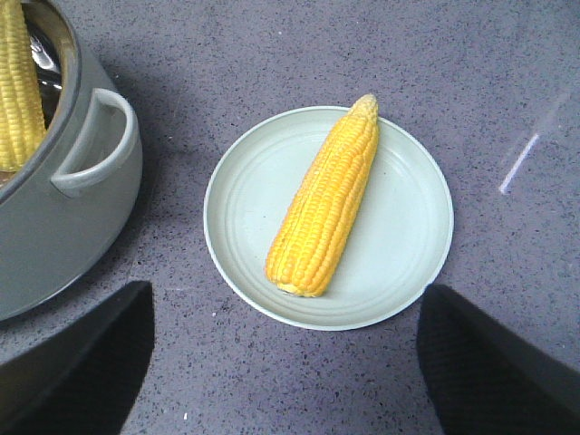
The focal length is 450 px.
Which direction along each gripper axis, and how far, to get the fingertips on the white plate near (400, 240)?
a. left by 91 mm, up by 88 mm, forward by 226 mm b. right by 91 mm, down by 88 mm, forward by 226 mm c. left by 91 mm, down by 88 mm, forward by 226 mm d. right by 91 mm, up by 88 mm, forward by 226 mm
b
